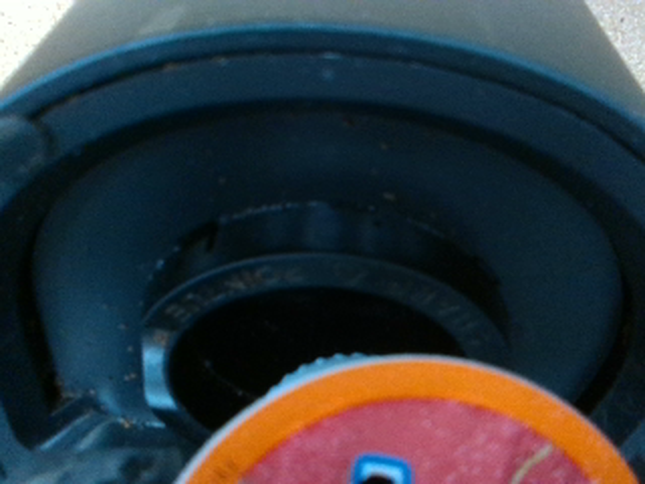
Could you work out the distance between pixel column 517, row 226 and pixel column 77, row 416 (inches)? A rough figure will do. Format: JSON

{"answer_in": 3}

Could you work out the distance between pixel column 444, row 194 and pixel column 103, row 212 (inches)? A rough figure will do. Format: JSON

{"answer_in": 2}

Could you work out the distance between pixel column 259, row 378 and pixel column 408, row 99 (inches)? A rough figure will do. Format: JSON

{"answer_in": 3}

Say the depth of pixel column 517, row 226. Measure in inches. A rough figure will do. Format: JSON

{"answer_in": 3}

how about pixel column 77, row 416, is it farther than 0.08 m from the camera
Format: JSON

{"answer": true}

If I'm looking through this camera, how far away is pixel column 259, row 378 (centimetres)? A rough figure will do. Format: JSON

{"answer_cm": 12}

